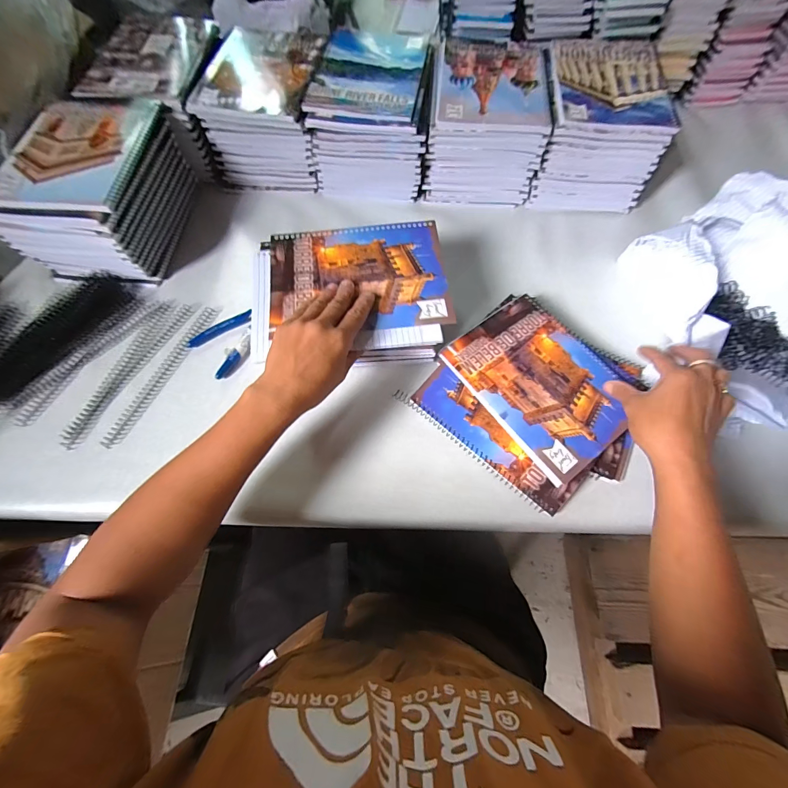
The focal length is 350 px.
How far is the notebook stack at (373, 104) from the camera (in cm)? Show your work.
Edge pixels: (362, 31), (362, 197)
True size ≈ 25.4 cm
Size in the image = 197 − 31 = 166 px
Distance = focal length × true size ÷ size in the image = 350 × 25.4 ÷ 166 = 53.6 cm
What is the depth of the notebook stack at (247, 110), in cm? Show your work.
Edge pixels: (255, 31), (255, 188)
True size ≈ 24.4 cm
Size in the image = 188 − 31 = 157 px
Distance = focal length × true size ÷ size in the image = 350 × 24.4 ÷ 157 = 54.4 cm
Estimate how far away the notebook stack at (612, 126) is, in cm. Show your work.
Edge pixels: (602, 40), (602, 212)
True size ≈ 25.6 cm
Size in the image = 212 − 40 = 172 px
Distance = focal length × true size ÷ size in the image = 350 × 25.6 ÷ 172 = 52.1 cm
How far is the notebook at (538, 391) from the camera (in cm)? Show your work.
Edge pixels: (490, 314), (609, 447)
True size ≈ 20.8 cm
Size in the image = √((609 − 490)² + (447 − 314)²) = 178 px
Distance = focal length × true size ÷ size in the image = 350 × 20.8 ÷ 178 = 40.9 cm
